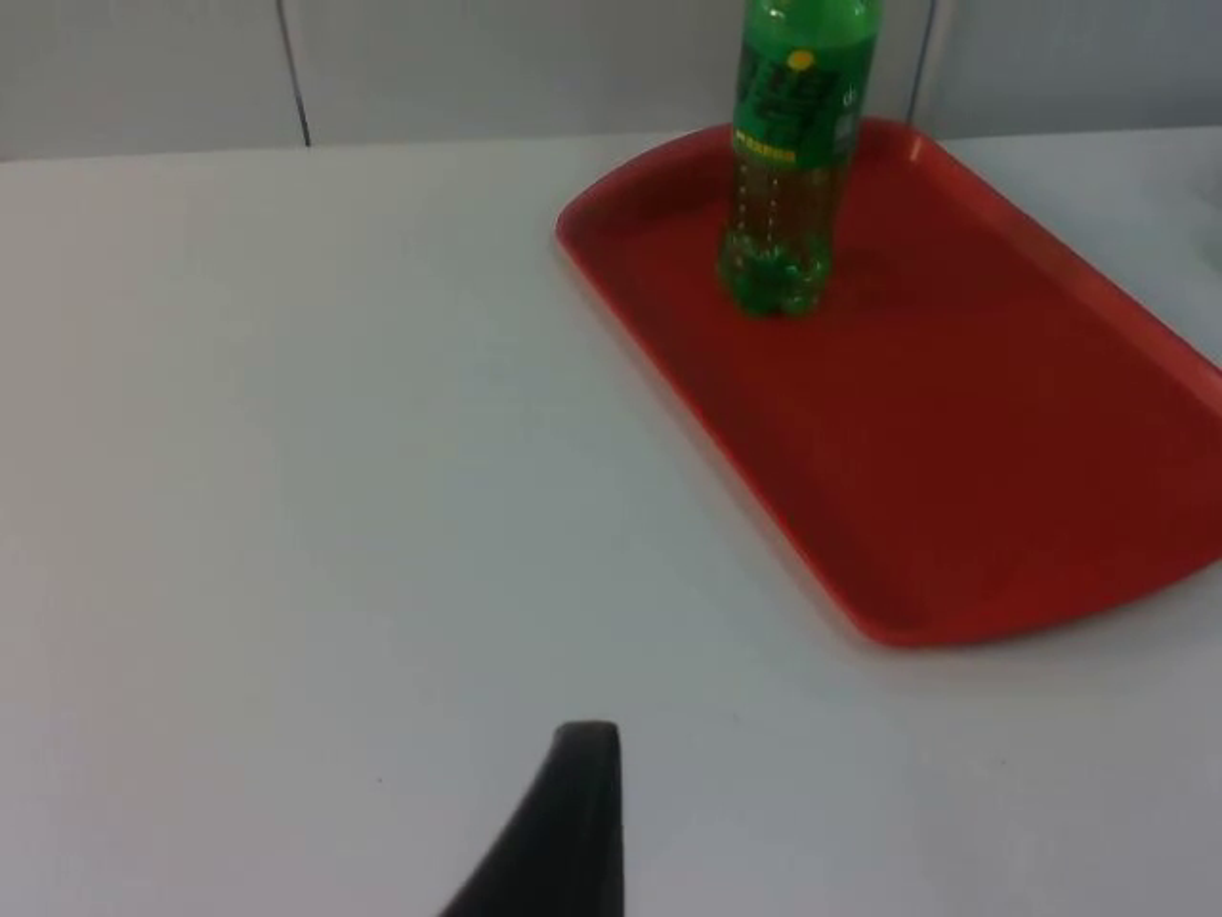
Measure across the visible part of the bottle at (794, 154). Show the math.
Actual span ≈ 5.6 cm
Edge pixels: (733, 147), (849, 161)
Apparent span = √((849 − 733)² + (161 − 147)²) = 117 px
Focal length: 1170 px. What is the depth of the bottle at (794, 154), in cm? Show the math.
Depth = focal length × actual span ÷ apparent span = 1170 × 5.6 ÷ 117 = 56.0 cm
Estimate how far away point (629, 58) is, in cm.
72.7
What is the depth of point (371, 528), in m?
0.53
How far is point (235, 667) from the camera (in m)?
0.48
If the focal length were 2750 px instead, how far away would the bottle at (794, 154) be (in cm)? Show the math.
Depth = focal length × actual span ÷ apparent span = 2750 × 5.6 ÷ 117 = 131.6 cm
